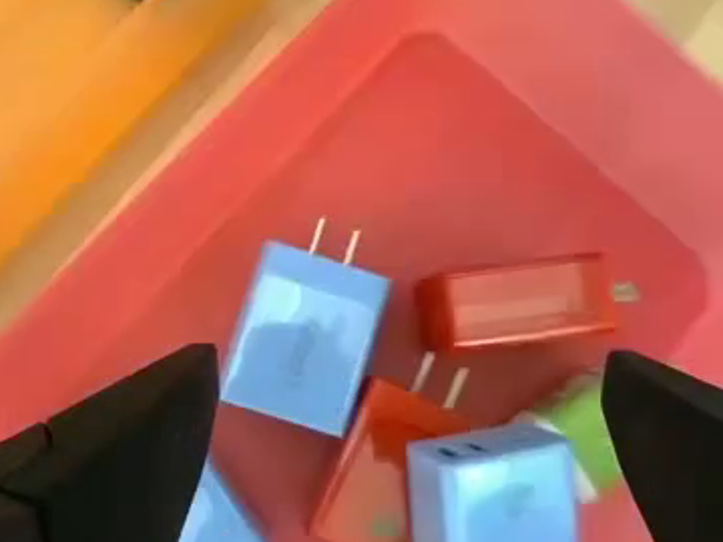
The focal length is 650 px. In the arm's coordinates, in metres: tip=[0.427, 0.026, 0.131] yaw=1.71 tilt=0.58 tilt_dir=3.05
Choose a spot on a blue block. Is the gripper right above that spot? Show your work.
Blue block: pixel (308, 336)
Spot straight below the gripper: (332, 387)
Gap right in the image ≈ -0.009 m
Gap up in the image ≈ 0.016 m
Image right, in the arm's axes = (cos(yaw), sin(yaw)) = (cos(1.71), sin(1.71)) = (-0.139, 0.990)
Image up, in the arm's axes = (-sin(yaw), cos(yaw)) = (-0.990, -0.139)
Move = gap right × image right + gap up × image up = -0.009 × (-0.139, 0.990) + 0.016 × (-0.990, -0.139) = (-0.015, -0.011) m
Target = tip + move = (0.427, 0.026) + (-0.015, -0.011) = (0.412, 0.015) m
Distance to move = √((-0.015)² + (-0.011)²) = 0.019 m
Lined up (within 0.02 m)? 0.019 < 0.02, so yes
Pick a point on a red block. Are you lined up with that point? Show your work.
Red block: pixel (372, 466)
Spot straight below the gripper: (332, 387)
Gap right in the image ≈ 0.013 m
Gap up in the image ≈ -0.025 m
Image right, in the arm's axes = (cos(yaw), sin(yaw)) = (cos(1.71), sin(1.71)) = (-0.139, 0.990)
Image up, in the arm's axes = (-sin(yaw), cos(yaw)) = (-0.990, -0.139)
Move = gap right × image right + gap up × image up = 0.013 × (-0.139, 0.990) + (-0.025) × (-0.990, -0.139) = (0.023, 0.016) m
Target = tip + move = (0.427, 0.026) + (0.023, 0.016) = (0.450, 0.042) m
Distance to move = √(0.023² + 0.016²) = 0.028 m
Lined up (within 0.02 m)? 0.028 ≥ 0.02, so no
